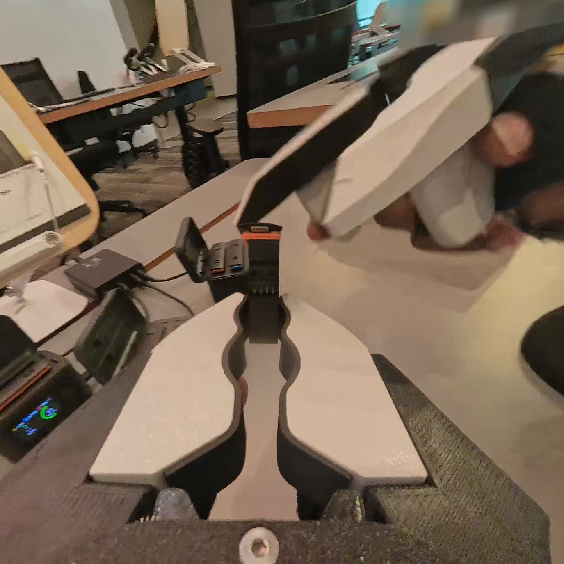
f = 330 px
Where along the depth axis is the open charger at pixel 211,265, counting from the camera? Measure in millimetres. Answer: 335 mm.
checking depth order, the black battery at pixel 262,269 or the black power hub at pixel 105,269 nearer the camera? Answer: The black battery.
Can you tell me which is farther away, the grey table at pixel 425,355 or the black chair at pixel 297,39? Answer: The black chair.
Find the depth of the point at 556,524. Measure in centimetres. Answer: 16.6 cm.
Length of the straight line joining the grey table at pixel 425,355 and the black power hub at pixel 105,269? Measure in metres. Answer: 0.393 m.
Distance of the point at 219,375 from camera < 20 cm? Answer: Yes.
